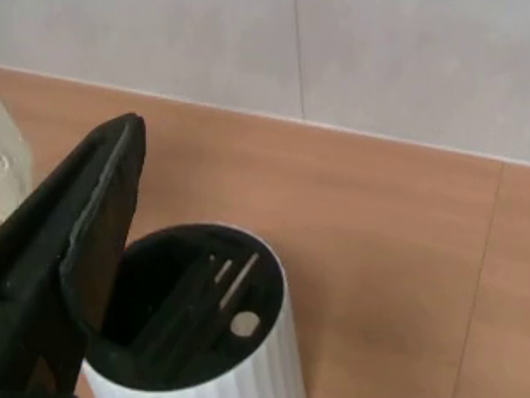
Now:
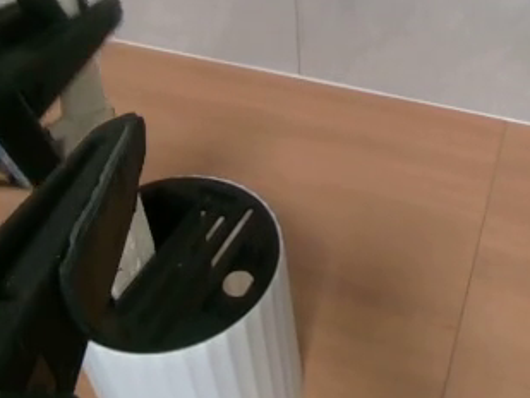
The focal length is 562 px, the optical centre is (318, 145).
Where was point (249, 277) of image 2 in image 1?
[255, 317]
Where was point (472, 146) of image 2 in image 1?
[471, 186]
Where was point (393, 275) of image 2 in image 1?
[396, 314]
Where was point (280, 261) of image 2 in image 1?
[285, 301]
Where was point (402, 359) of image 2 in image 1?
[405, 397]
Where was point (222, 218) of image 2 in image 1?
[229, 261]
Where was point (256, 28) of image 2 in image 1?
[260, 75]
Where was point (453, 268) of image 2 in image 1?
[454, 306]
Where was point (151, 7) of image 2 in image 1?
[160, 57]
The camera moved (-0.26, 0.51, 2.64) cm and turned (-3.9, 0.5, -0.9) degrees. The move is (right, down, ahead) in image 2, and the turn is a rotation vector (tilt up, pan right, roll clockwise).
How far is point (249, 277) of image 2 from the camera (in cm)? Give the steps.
In image 1: (255, 317)
Lens distortion: small
Without the rotation = (255, 317) rotated by (3.9, -0.5, 0.9) degrees = (249, 275)
Shift in y = 275 - 277 = -2 px, too small to triangulate
Depth ≈ 36.5 cm
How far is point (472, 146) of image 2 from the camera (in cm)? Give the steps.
In image 1: (471, 186)
Lens distortion: small
Without the rotation = (471, 186) rotated by (3.9, -0.5, 0.9) degrees = (465, 150)
Shift in x = 465 - 472 = -7 px, too small to triangulate
Depth ≈ 75.5 cm
